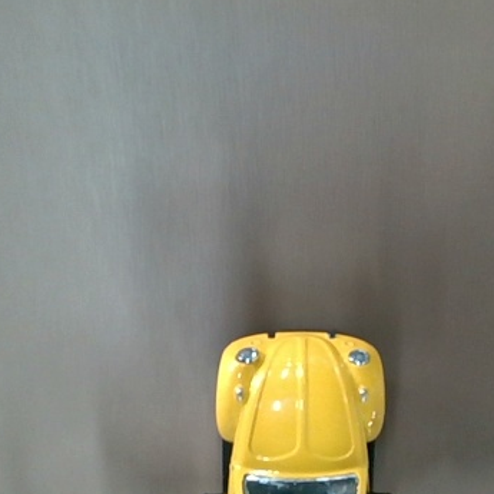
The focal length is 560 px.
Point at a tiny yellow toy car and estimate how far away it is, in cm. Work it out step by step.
Location: (301, 394)
Edges: (228, 491), (367, 491)
Apparent span = 367 − 228 = 139 px
Physical span ≈ 3.6 cm
Depth = focal length × physical span ÷ apparent span = 560 × 3.6 ÷ 139 = 14.5 cm
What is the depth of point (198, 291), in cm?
15.6
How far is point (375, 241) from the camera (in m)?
0.159
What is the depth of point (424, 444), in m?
0.171
